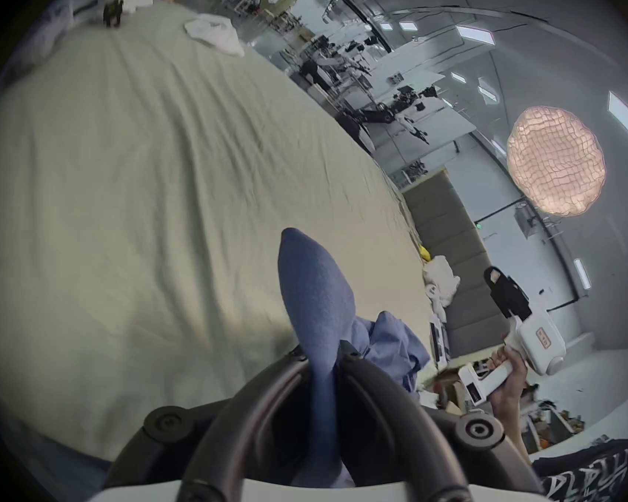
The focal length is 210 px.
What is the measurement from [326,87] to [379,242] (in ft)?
12.252

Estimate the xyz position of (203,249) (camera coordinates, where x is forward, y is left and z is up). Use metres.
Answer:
(0.205, 0.119, 0.002)

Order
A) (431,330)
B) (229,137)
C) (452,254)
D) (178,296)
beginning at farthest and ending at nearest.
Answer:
(452,254)
(431,330)
(229,137)
(178,296)

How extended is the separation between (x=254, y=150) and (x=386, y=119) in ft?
8.949

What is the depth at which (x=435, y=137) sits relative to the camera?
8.022ft

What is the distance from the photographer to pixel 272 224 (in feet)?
0.991

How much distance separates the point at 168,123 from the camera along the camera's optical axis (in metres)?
0.214

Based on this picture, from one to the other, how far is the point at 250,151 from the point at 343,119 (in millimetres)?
2539

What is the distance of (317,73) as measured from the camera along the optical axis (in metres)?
2.793

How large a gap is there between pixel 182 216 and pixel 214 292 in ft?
0.294

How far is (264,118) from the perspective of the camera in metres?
0.413

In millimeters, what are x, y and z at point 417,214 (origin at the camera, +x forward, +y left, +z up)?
(1226, -661, 237)

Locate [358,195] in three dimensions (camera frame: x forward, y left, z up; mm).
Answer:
(646, -141, 180)

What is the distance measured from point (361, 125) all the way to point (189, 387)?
9.983ft

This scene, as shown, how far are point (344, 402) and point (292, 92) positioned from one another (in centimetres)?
89.8

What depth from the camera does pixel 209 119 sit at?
279 mm

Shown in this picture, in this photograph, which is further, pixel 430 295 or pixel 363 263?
pixel 430 295

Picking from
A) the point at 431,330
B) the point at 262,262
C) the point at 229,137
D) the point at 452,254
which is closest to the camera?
the point at 262,262

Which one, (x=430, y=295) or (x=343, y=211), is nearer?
(x=343, y=211)

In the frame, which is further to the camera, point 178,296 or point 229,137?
point 229,137

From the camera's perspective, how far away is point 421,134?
2266mm

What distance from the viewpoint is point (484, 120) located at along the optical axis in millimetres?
4931

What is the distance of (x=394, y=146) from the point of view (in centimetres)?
305.1
